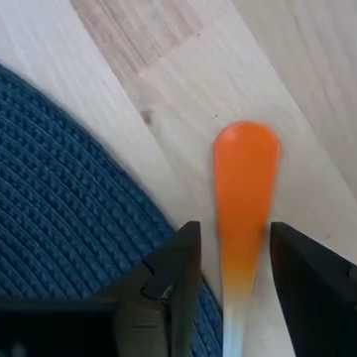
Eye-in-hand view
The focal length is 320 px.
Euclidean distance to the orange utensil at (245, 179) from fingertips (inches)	1
